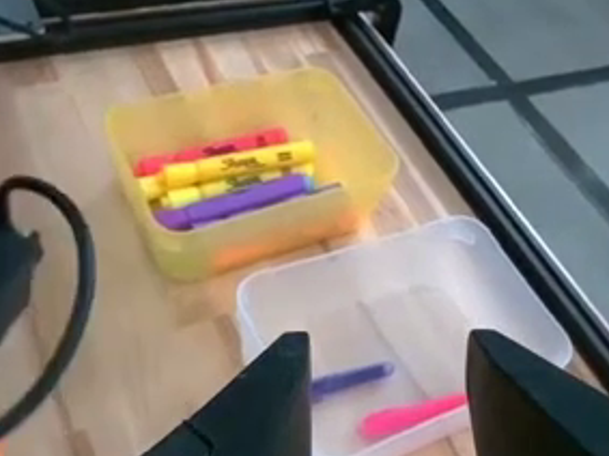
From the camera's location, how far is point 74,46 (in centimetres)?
63.1

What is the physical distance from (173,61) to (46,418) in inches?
13.91

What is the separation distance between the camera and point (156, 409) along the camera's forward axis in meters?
0.431

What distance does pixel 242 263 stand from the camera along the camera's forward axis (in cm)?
50.7

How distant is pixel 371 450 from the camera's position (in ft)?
1.342

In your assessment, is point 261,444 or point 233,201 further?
point 233,201

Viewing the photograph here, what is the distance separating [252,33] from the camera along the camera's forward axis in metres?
0.698

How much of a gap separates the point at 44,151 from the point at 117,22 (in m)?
0.161

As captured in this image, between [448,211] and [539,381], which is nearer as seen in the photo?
[539,381]

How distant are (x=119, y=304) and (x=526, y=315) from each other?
10.70 inches

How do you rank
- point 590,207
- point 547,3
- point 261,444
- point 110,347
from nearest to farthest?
point 261,444 → point 110,347 → point 590,207 → point 547,3

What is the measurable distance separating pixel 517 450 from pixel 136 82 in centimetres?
58.1

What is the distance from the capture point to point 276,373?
9.1cm

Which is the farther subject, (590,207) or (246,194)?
(590,207)

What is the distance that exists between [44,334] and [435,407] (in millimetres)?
257

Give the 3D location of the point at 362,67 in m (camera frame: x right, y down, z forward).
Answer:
(0.058, -0.156, 0.692)

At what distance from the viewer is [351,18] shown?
71.8cm

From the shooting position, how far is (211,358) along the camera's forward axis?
18.12 inches

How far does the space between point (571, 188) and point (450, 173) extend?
1484 mm

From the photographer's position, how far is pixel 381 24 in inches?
28.95

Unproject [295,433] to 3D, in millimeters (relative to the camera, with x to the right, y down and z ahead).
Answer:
(-1, 25, 84)

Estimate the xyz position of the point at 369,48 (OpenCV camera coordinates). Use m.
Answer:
(0.064, -0.176, 0.696)

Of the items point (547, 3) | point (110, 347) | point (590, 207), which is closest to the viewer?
point (110, 347)
